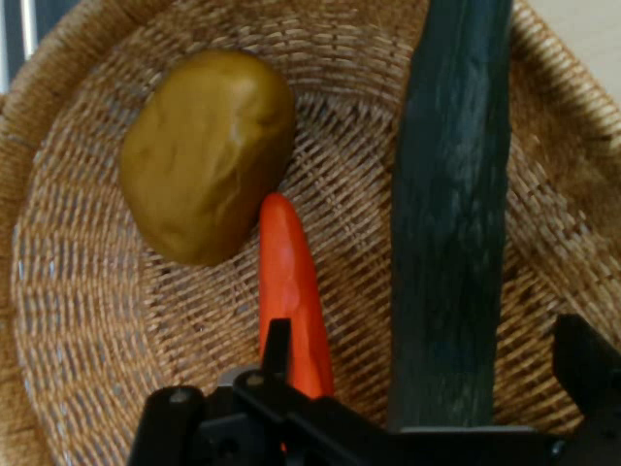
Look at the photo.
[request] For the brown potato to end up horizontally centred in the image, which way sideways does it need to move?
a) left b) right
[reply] b
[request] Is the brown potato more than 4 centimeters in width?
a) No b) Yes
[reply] b
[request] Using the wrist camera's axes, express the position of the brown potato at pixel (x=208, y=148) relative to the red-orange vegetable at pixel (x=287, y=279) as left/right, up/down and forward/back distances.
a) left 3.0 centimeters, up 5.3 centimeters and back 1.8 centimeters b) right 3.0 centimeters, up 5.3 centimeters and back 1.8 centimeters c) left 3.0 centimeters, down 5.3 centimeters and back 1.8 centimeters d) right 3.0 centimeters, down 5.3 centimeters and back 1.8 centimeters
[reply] a
